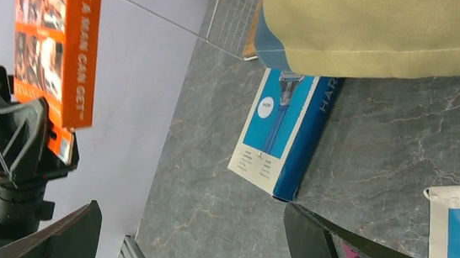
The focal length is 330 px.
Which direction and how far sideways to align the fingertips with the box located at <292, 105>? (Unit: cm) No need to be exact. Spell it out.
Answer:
Right: eleven centimetres.
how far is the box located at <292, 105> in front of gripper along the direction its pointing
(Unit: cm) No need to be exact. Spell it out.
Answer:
Twenty-two centimetres.
